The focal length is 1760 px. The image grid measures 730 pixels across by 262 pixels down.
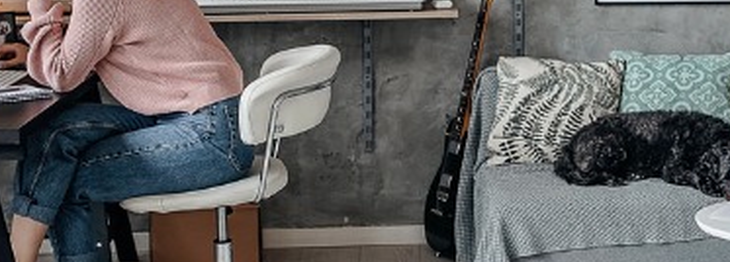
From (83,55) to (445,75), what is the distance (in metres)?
1.73

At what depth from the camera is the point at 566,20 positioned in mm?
5387

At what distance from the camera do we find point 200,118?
4086 millimetres

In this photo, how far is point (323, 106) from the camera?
13.8 feet

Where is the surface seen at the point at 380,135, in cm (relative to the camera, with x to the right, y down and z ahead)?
(5, 2, 552)

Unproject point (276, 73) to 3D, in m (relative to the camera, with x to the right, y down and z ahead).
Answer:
(-0.20, -0.13, 3.99)

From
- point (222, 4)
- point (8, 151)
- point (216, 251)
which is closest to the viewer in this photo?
point (8, 151)

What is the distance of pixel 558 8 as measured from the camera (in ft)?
17.6

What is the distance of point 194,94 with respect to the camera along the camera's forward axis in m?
4.12

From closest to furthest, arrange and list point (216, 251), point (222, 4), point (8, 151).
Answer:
point (8, 151) → point (216, 251) → point (222, 4)

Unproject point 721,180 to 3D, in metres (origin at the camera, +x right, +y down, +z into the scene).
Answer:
(0.93, 0.13, 4.57)

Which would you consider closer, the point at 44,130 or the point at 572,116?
the point at 44,130

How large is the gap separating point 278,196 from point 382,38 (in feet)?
1.98

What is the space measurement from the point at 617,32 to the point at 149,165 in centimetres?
188

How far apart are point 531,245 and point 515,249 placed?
4 centimetres

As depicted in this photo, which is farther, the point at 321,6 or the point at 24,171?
the point at 321,6

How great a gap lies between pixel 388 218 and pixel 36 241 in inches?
66.8

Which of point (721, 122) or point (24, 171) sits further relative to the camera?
point (721, 122)

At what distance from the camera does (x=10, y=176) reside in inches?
220

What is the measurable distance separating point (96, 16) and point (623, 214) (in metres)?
1.45

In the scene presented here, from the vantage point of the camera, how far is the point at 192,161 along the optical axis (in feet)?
13.3

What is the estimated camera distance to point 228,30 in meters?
5.44

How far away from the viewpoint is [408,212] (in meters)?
5.57
